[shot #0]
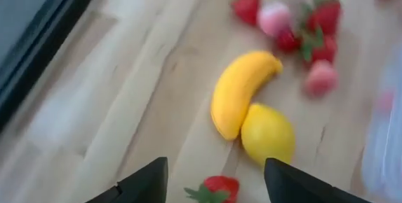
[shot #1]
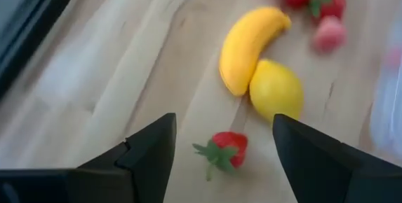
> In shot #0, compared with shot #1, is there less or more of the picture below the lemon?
less
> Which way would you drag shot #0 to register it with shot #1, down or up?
up
